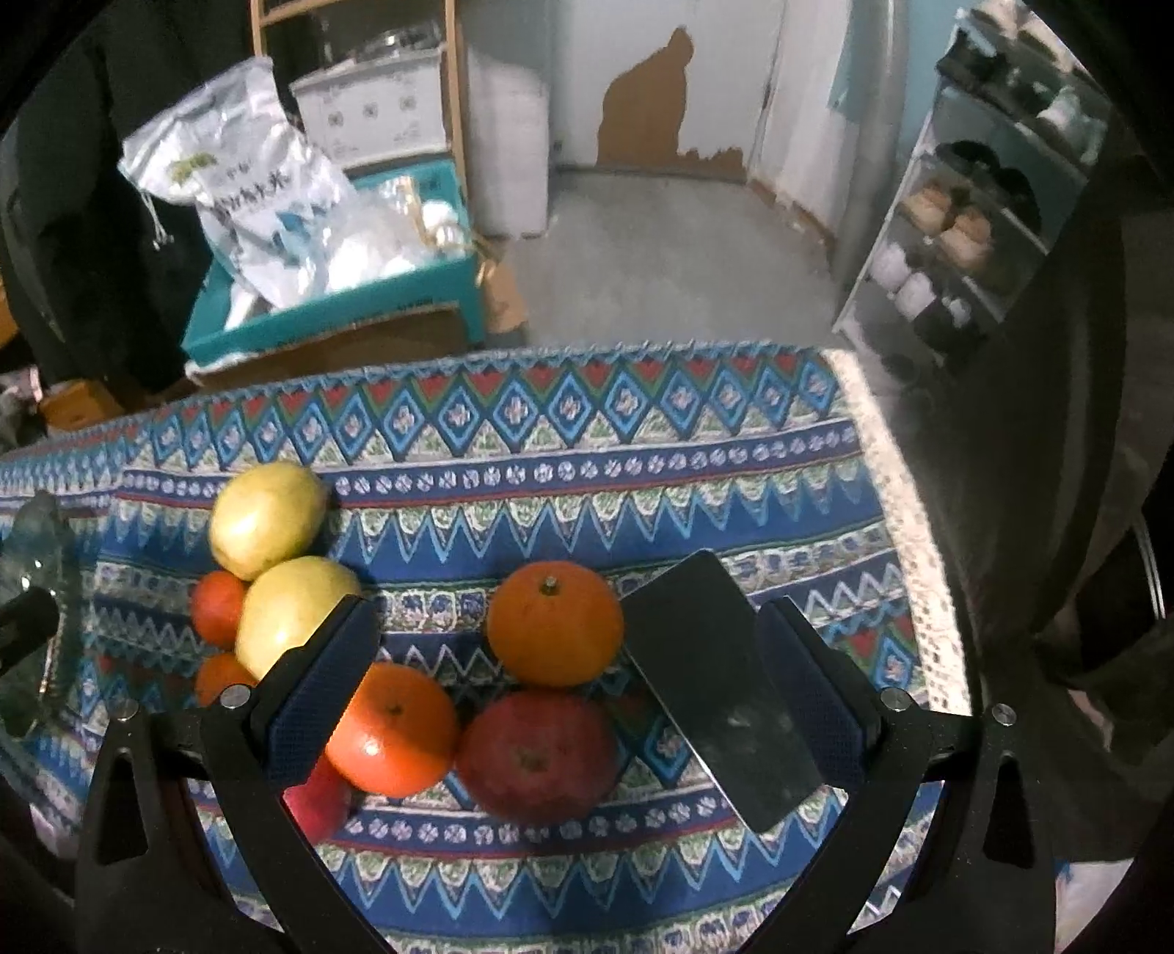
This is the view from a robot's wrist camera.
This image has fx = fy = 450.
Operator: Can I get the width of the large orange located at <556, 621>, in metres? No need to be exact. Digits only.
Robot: 0.06
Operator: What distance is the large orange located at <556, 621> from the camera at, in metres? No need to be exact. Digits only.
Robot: 0.19
